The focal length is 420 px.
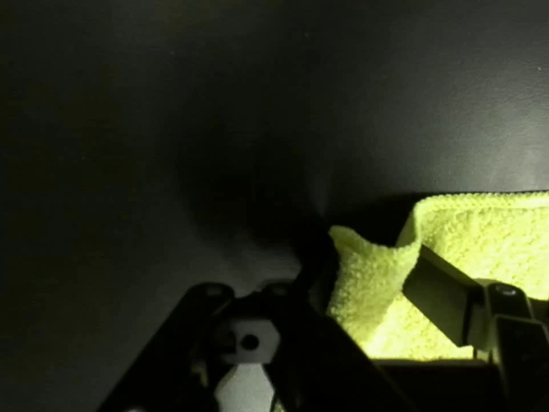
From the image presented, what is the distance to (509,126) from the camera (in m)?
0.15

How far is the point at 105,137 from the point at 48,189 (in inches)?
1.13

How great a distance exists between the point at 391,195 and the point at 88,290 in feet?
0.40

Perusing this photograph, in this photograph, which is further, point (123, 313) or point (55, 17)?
point (123, 313)

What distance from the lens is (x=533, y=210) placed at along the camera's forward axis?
15.5 cm

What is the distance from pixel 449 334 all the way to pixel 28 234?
0.504ft

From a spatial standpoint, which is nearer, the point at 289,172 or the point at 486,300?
the point at 486,300

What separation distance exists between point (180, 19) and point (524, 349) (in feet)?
0.44

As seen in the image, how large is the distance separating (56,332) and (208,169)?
9.1 cm

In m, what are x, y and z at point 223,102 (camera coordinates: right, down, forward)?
(-0.017, -0.036, 0.145)

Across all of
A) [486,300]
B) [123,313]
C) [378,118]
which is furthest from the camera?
[123,313]

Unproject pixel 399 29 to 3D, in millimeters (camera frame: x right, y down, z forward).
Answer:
(42, -59, 138)

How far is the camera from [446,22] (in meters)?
0.14

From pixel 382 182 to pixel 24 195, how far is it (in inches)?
5.07

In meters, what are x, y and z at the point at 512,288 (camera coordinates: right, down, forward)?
(0.072, 0.025, 0.123)

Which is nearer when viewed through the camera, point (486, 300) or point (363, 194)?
point (486, 300)

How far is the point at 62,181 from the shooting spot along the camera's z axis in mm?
152

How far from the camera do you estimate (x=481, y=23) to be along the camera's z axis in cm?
13.8

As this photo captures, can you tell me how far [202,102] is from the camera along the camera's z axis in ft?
0.47

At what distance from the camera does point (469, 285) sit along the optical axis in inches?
5.23

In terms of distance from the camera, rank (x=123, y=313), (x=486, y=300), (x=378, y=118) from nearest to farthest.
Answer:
(x=486, y=300) → (x=378, y=118) → (x=123, y=313)

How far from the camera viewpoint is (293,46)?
140 millimetres

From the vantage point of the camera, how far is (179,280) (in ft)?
0.54
